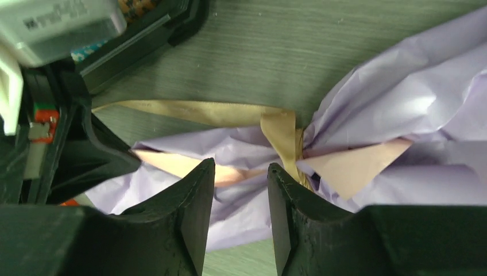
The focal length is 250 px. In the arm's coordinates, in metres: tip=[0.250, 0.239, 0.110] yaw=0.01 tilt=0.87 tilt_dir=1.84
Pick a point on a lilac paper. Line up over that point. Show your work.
Lilac paper: pixel (411, 96)
Going straight down, the gripper lands at: (257, 157)
Error right in the image ~ 0.095 m
Error up in the image ~ 0.042 m
Image right, in the arm's axes = (cos(yaw), sin(yaw)) = (cos(0.01), sin(0.01)) = (1.000, 0.010)
Image up, in the arm's axes = (-sin(yaw), cos(yaw)) = (-0.010, 1.000)
Move = error right * image right + error up * image up = 0.095 * (1.000, 0.010) + 0.042 * (-0.010, 1.000) = (0.095, 0.043) m
Goal = tip + move = (0.250, 0.239) + (0.095, 0.043) = (0.345, 0.282) m
Distance to move = sqrt(0.095**2 + 0.043**2) = 0.104 m
Lined up to begin with (within 0.02 m)? 0.104 >= 0.02, so no
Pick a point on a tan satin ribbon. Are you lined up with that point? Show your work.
Tan satin ribbon: pixel (215, 114)
Going straight down, the gripper lands at: (257, 157)
Error right in the image ~ -0.058 m
Error up in the image ~ 0.036 m
Image right, in the arm's axes = (cos(yaw), sin(yaw)) = (cos(0.01), sin(0.01)) = (1.000, 0.010)
Image up, in the arm's axes = (-sin(yaw), cos(yaw)) = (-0.010, 1.000)
Move = error right * image right + error up * image up = -0.058 * (1.000, 0.010) + 0.036 * (-0.010, 1.000) = (-0.058, 0.035) m
Goal = tip + move = (0.250, 0.239) + (-0.058, 0.035) = (0.192, 0.274) m
Distance to move = sqrt((-0.058)**2 + 0.035**2) = 0.068 m
Lined up (within 0.02 m)? 0.068 >= 0.02, so no
